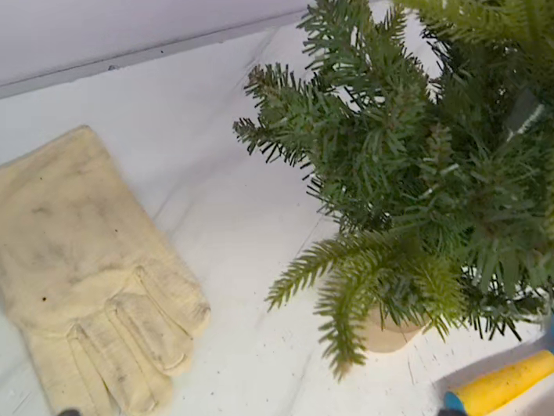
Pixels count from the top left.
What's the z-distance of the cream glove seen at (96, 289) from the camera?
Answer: It's 16.9 inches away.
